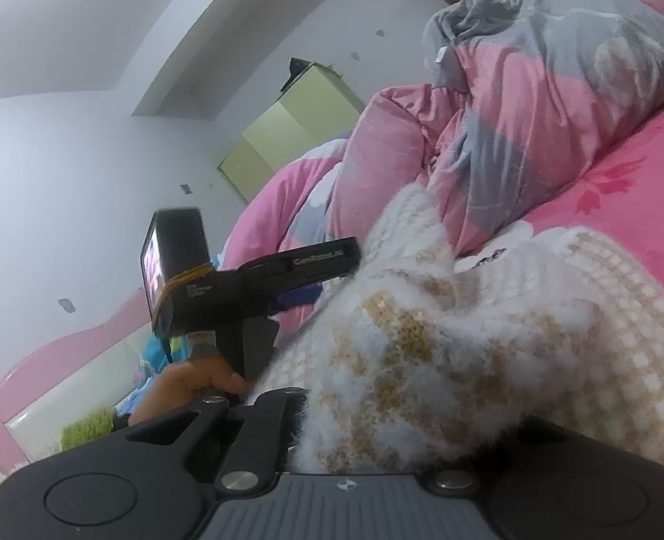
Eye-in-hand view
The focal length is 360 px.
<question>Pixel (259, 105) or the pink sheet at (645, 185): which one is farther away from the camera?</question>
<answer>pixel (259, 105)</answer>
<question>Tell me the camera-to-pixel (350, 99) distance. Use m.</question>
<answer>roughly 2.26 meters</answer>
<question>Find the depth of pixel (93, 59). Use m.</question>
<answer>roughly 1.76 meters</answer>
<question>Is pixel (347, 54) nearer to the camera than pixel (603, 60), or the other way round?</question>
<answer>pixel (603, 60)</answer>
